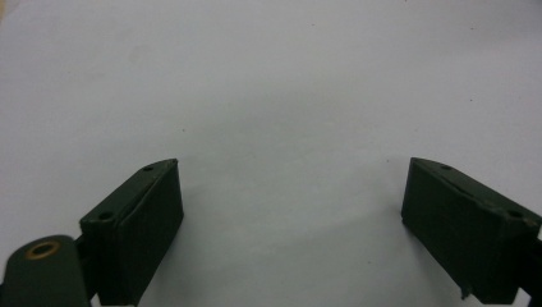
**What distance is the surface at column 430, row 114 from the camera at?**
It's 140 mm away.

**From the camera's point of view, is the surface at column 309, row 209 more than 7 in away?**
no

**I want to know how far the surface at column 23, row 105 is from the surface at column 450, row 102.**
Somewhere around 222 mm.

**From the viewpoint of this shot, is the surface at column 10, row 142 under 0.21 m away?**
yes

